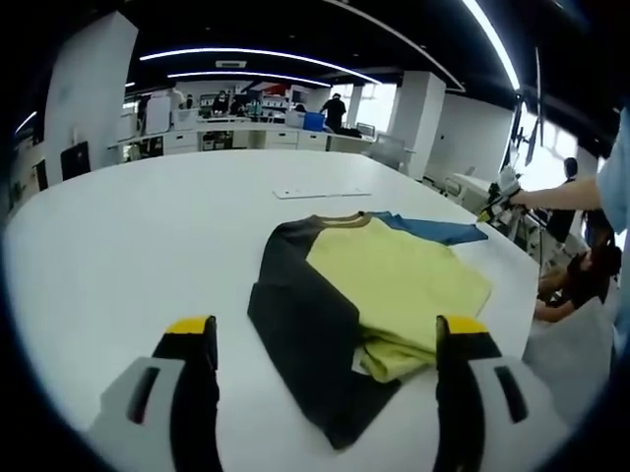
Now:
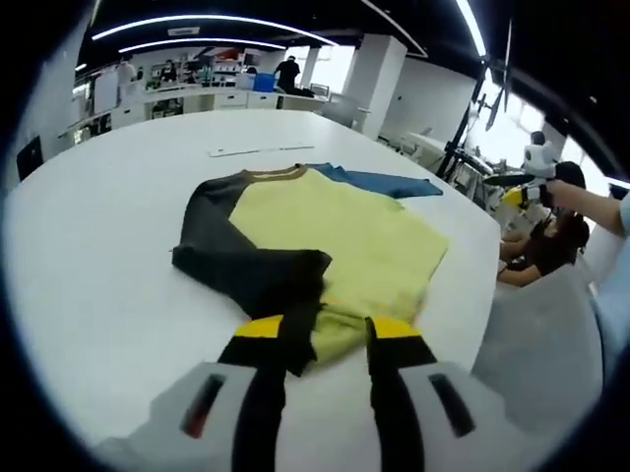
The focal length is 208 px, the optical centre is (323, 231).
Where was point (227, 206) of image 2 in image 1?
[304, 249]
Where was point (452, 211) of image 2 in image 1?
[496, 255]
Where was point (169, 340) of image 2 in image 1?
[251, 362]
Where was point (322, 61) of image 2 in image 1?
[366, 100]
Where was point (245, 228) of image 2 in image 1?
[321, 269]
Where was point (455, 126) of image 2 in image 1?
[497, 166]
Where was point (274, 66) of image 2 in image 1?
[320, 104]
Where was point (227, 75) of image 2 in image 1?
[275, 110]
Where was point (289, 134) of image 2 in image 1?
[347, 179]
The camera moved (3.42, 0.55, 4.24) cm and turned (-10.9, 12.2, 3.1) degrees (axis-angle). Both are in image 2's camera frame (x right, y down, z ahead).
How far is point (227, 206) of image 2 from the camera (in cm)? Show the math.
Match in image 1: (304, 249)
Lens distortion: too large to triangulate
Depth ≈ 26.4 cm
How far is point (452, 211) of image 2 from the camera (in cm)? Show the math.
Match in image 1: (496, 255)
Lens distortion: too large to triangulate
Depth ≈ 48.3 cm
